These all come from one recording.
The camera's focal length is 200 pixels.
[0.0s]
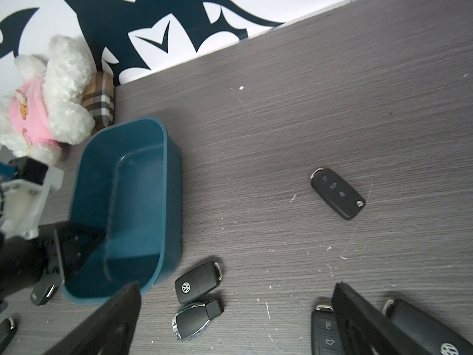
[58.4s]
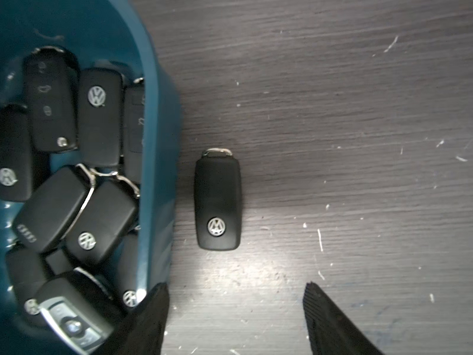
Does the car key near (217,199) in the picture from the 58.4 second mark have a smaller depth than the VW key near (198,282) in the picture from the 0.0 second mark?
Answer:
Yes.
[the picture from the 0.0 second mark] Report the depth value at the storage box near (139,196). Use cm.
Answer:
Approximately 35.7 cm.
